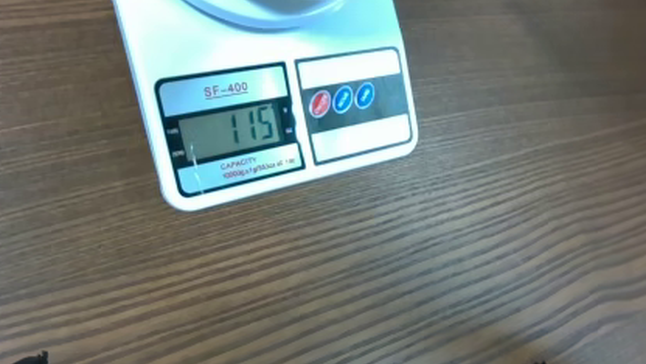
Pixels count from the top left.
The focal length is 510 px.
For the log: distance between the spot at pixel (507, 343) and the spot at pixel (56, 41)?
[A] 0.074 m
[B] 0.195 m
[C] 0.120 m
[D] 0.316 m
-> D
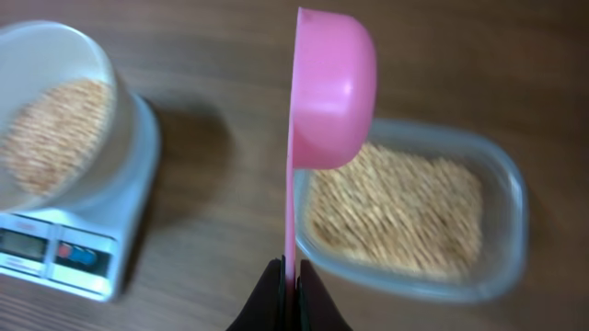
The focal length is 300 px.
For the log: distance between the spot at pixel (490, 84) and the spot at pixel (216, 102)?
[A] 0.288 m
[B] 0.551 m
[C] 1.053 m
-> A
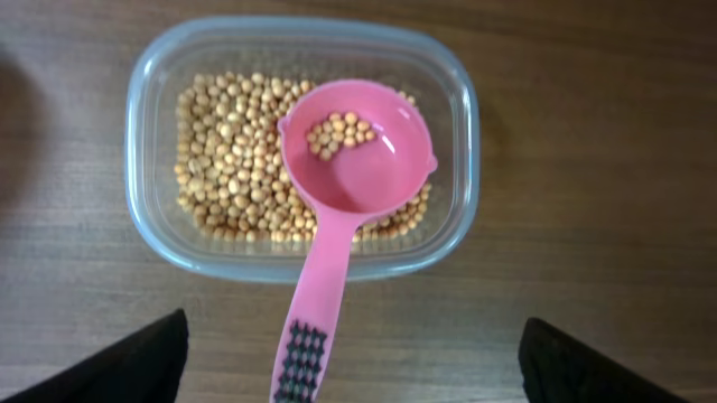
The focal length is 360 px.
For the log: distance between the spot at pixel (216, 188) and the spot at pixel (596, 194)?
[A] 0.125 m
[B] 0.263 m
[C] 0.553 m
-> B
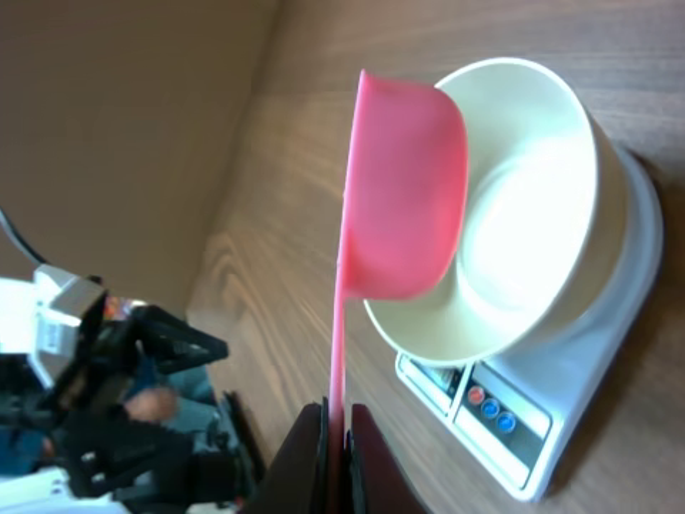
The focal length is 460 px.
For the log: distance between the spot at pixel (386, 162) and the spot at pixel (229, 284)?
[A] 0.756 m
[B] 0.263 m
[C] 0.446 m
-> A
